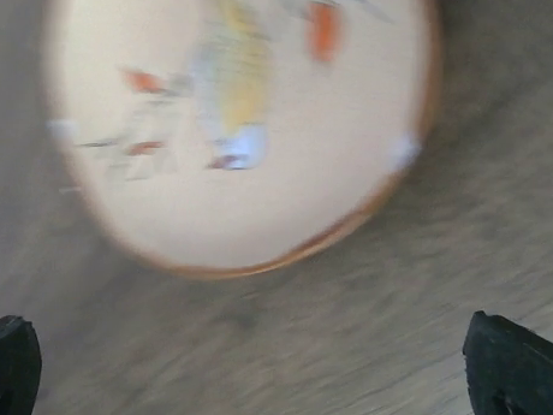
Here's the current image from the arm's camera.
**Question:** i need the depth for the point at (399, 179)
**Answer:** About 7.4 in.

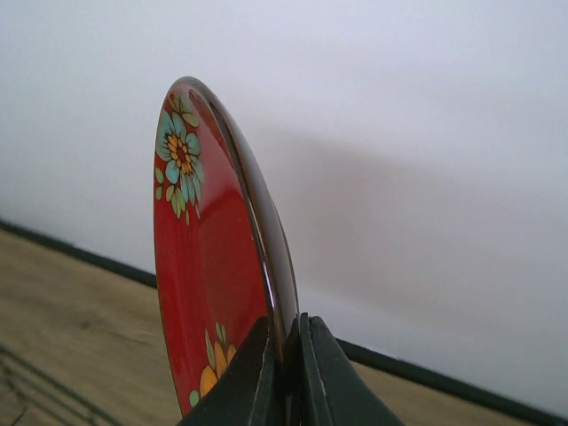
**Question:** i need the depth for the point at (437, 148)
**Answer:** About 13.1 in.

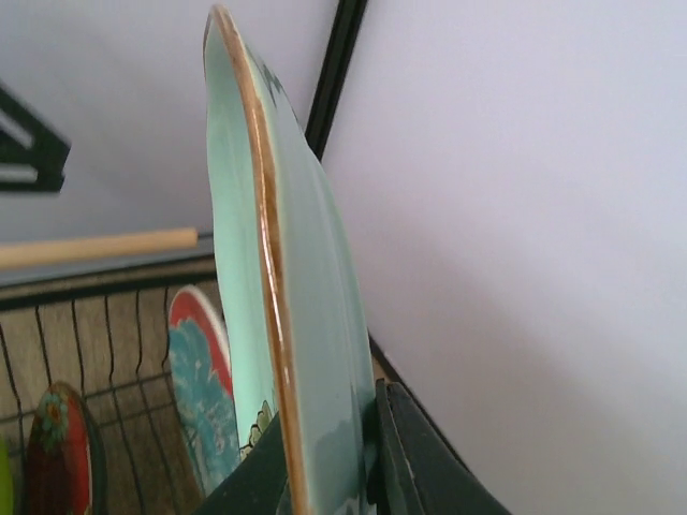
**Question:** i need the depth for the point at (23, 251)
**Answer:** About 12.4 in.

